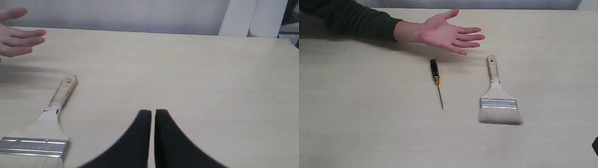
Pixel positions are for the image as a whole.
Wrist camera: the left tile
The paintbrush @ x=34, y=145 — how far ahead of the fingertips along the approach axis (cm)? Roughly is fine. 14 cm.
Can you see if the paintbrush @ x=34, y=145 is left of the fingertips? Yes.
